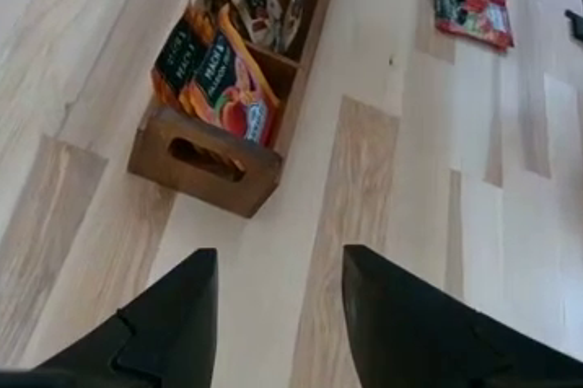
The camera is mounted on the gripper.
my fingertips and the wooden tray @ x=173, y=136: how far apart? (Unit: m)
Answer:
0.163 m
